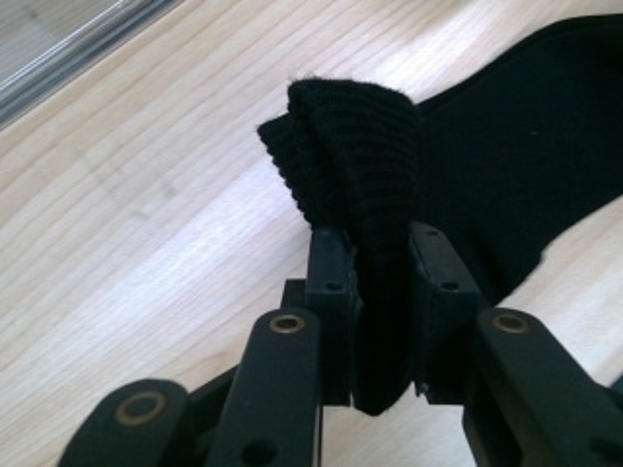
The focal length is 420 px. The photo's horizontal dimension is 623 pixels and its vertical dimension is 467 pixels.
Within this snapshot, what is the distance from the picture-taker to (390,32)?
0.656 feet

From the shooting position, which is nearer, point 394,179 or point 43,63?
point 394,179

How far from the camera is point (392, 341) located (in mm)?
89

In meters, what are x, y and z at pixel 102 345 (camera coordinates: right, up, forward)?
(-0.091, -0.049, 0.187)

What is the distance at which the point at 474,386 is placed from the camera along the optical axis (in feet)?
0.23

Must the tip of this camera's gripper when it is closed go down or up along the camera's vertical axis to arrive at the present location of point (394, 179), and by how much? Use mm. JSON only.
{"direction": "up", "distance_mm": 20}

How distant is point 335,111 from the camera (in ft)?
0.30

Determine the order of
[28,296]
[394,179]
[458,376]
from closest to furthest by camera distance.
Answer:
1. [458,376]
2. [394,179]
3. [28,296]

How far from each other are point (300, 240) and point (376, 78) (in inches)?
3.32

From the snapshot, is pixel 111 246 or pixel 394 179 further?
pixel 111 246

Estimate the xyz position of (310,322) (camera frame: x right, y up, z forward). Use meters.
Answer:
(0.000, -0.015, 0.070)

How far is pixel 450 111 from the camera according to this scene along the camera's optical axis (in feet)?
0.64

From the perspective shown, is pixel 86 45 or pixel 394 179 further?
pixel 86 45

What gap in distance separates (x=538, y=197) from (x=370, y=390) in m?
0.15

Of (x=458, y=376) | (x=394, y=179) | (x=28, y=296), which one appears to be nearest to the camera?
(x=458, y=376)

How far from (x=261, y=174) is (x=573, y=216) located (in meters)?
0.15

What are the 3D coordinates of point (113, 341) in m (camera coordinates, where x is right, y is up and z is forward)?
(-0.086, -0.047, 0.188)

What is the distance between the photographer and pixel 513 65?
196mm

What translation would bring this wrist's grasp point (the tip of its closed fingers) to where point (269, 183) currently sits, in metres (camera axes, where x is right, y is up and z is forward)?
(-0.034, 0.030, 0.081)

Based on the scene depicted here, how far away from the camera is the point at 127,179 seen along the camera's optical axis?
19.3 centimetres

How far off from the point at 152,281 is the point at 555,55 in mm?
216

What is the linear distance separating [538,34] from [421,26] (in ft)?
0.19

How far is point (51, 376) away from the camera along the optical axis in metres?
0.19

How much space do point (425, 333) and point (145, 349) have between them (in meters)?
0.15

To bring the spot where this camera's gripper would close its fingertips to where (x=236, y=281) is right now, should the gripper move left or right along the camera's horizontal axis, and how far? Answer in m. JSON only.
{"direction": "left", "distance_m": 0.048}

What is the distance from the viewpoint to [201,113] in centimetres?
19.5

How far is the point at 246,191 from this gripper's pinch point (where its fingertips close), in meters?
0.10
